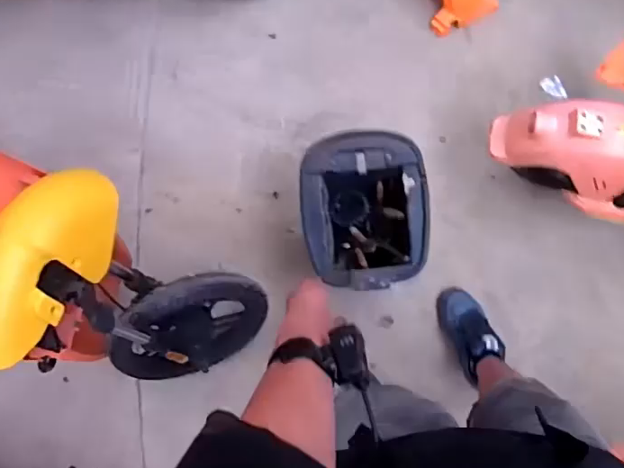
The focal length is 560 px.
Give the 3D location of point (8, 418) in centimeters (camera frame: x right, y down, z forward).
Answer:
(-85.3, 51.1, 131.7)

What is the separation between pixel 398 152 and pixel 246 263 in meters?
0.519

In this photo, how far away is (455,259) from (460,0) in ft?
2.198

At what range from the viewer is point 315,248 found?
3.448 feet

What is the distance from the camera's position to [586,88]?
4.372 ft

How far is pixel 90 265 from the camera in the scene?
0.733m

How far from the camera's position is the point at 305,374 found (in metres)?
0.515

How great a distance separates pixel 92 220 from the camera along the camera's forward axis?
730 millimetres

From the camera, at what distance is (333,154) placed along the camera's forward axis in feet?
3.442

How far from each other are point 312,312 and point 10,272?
0.407m

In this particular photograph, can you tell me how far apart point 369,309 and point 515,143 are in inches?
21.16

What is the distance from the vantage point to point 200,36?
144.8 cm

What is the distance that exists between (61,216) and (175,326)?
0.495m

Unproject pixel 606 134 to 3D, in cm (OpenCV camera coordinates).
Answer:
(57.0, -19.4, 95.9)

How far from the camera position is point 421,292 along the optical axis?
1.350 m

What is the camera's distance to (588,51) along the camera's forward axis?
53.18 inches

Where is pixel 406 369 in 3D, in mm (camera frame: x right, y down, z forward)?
(222, 324, 1280)

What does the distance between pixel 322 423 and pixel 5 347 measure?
496 mm
